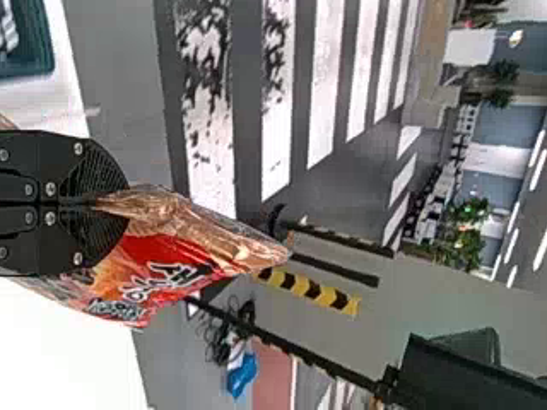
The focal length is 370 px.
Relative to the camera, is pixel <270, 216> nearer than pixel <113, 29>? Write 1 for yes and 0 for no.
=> 0
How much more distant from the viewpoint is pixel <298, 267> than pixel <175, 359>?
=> 1.8 ft.
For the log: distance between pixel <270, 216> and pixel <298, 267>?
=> 1.4 ft.
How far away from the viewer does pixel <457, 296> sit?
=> 8.3 ft.
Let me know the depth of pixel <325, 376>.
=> 18.7 ft.
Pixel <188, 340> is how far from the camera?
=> 7.5 ft.
